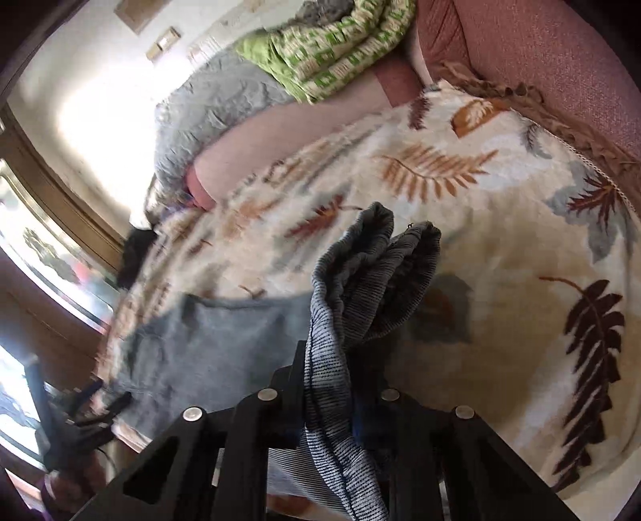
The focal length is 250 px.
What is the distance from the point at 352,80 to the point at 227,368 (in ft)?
2.132

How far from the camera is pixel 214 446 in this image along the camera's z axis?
0.200ft

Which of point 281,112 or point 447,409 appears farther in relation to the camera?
point 281,112

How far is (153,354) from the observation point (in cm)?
32.1

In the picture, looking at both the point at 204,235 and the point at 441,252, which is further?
the point at 204,235

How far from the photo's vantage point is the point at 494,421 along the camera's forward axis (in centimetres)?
10.7

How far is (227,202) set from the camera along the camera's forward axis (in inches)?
25.40

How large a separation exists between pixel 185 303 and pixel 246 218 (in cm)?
21.4

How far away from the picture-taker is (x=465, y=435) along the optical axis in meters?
0.054

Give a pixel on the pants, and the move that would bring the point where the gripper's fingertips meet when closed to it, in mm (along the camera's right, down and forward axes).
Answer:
(224, 337), offset (-124, 30, 151)

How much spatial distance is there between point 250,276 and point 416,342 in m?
0.257

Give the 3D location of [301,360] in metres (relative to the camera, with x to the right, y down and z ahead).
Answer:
(-0.010, 0.032, 0.099)

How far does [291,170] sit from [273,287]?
1.098 feet

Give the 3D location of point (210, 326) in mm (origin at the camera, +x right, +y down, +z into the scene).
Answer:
(-158, 60, 312)

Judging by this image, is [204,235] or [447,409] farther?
[204,235]

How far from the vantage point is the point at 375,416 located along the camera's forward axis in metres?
0.070

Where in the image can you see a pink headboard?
[541,60]

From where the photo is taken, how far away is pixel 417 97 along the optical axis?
0.468 metres

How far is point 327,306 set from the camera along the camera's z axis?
0.352 feet
